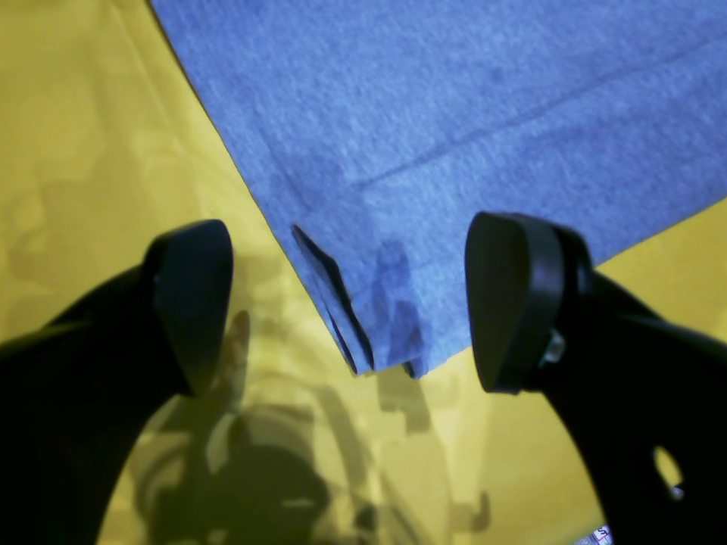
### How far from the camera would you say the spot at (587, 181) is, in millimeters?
230 mm

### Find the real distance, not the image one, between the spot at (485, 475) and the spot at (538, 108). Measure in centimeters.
19.8 cm

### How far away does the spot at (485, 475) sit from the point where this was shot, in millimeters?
200 mm

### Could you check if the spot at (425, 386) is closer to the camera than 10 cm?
no

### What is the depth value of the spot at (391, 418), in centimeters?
20.2 cm

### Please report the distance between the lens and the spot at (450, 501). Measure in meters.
0.198 m

